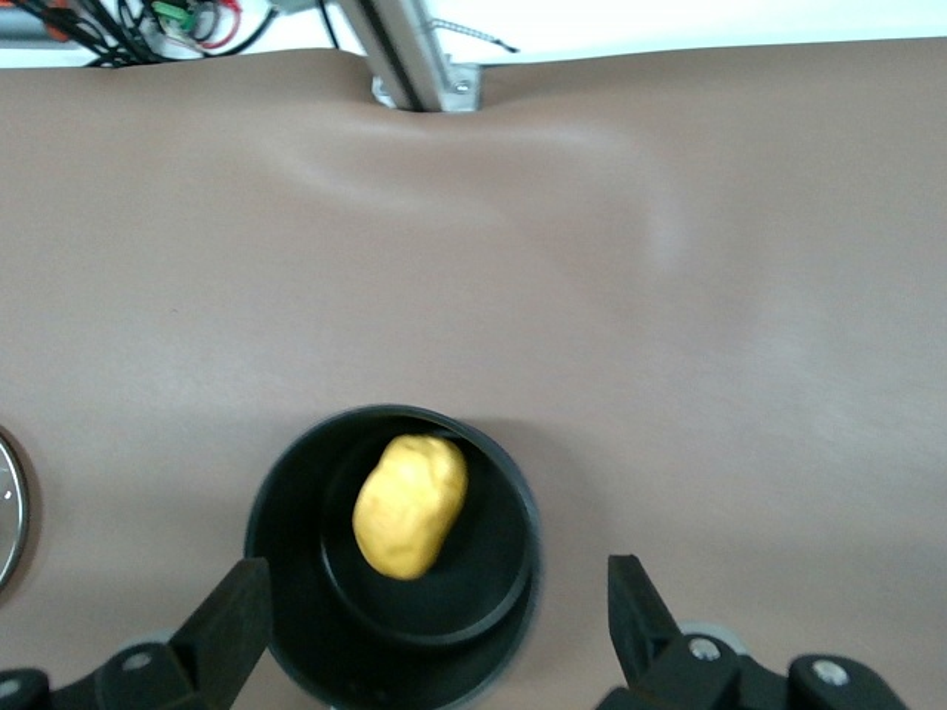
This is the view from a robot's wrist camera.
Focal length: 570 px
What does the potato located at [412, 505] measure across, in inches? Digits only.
2
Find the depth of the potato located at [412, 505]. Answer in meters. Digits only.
0.34
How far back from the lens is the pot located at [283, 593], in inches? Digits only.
14
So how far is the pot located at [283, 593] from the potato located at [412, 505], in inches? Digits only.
4
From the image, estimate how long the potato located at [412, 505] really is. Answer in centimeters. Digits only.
9
